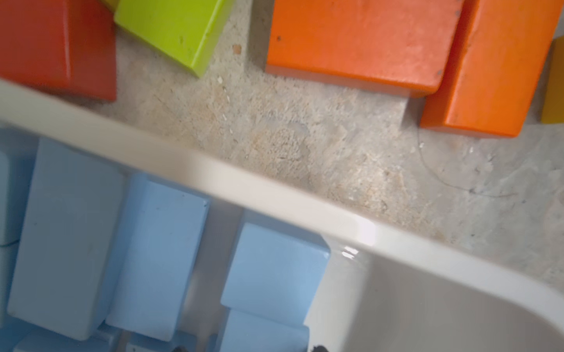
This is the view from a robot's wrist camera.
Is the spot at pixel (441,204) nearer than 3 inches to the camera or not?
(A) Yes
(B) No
(B) No

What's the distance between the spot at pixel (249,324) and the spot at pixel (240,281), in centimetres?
1.6 centimetres.

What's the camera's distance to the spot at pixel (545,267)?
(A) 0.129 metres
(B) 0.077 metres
(A) 0.129 metres

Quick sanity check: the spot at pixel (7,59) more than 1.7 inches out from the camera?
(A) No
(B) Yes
(B) Yes

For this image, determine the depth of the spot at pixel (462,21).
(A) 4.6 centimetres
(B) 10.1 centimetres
(B) 10.1 centimetres

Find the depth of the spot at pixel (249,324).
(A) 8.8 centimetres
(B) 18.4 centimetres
(A) 8.8 centimetres

